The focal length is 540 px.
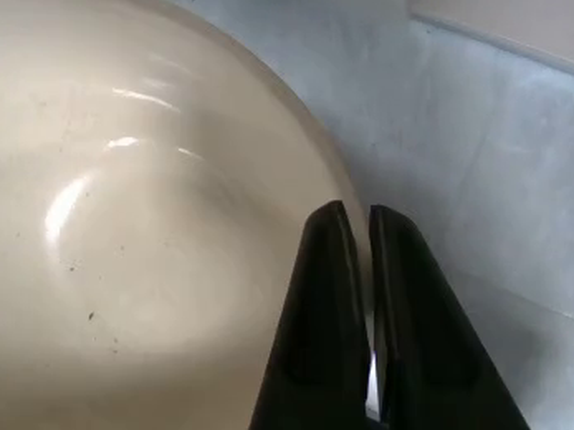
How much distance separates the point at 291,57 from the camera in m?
0.70

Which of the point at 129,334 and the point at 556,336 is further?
the point at 556,336

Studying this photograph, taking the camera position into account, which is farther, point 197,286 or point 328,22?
point 328,22

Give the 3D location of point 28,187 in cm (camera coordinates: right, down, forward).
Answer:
(-7.5, -0.8, 16.3)

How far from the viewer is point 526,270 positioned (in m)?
0.63

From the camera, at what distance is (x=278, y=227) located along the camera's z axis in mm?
152

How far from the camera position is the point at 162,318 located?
0.544 feet

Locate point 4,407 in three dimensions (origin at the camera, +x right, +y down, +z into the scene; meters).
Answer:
(-0.080, 0.054, 0.156)

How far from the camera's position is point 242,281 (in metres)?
0.16

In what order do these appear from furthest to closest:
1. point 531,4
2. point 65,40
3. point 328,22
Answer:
point 328,22
point 531,4
point 65,40

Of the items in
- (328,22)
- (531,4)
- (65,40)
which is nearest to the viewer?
(65,40)

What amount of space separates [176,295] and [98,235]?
0.096 feet

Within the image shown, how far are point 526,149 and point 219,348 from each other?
1.894 feet

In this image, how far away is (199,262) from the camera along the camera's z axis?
16.2cm

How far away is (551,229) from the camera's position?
62.7cm

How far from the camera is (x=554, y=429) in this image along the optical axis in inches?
24.51

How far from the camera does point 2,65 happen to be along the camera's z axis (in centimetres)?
14.1

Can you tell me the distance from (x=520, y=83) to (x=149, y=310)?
1.964ft

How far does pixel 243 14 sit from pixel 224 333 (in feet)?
2.07

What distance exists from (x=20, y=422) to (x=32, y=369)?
1.5 centimetres

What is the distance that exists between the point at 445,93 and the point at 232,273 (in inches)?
22.16

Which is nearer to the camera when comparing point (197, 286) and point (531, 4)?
point (197, 286)

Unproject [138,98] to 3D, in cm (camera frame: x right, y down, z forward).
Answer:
(-4.0, -3.1, 15.1)
